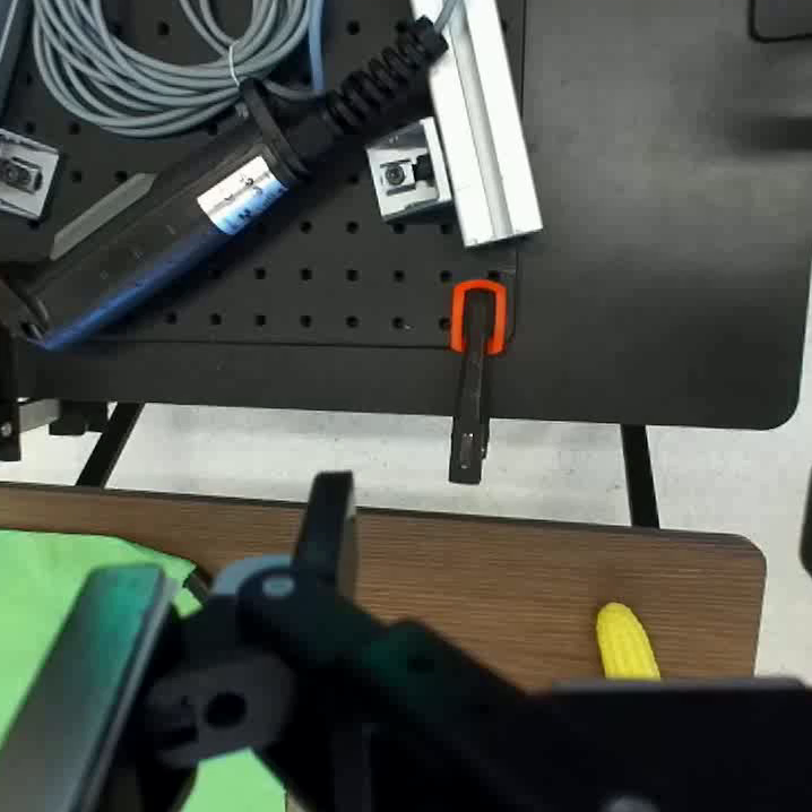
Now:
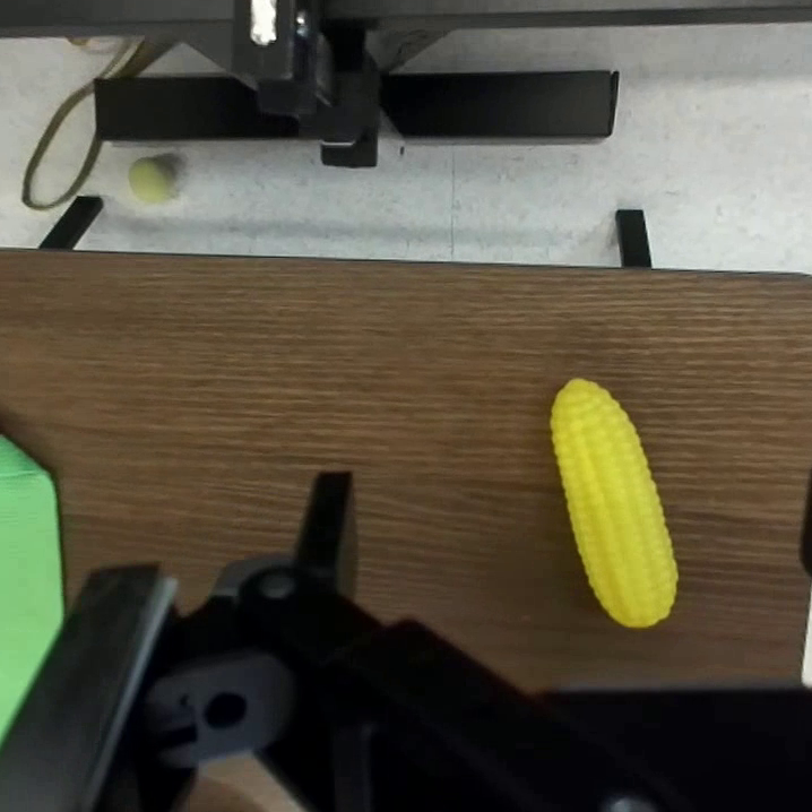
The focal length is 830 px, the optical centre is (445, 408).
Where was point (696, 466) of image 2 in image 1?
[680, 648]
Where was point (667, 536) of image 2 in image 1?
hidden
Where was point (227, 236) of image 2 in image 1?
hidden
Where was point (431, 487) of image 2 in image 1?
[519, 657]
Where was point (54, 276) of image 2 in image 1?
[291, 525]
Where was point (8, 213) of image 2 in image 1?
hidden
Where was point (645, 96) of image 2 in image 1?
hidden
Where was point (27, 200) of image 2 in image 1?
hidden
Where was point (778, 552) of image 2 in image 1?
hidden
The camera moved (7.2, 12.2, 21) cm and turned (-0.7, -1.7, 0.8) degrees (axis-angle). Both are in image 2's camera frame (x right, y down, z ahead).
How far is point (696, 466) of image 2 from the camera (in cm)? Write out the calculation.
Match in image 1: (680, 648)
Lens distortion: small
With the camera's turn undone = (680, 648) rotated by (0.7, 1.7, -0.8) degrees = (709, 636)
Parallax in y = 636 - 466 = 170 px
Pixels from centre = 636 - 408 = 228 px
Depth = (focal length * move down - pixels from centre * move ahead) / parallax = (830 * 12.2 - 228 * 21) / 170 = (10126 - 4788) / 170 = 5338 / 170 = 31.4 cm
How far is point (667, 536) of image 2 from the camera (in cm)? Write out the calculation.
Match in image 1: hidden, so can't triangulate
Depth ~ 30.9 cm
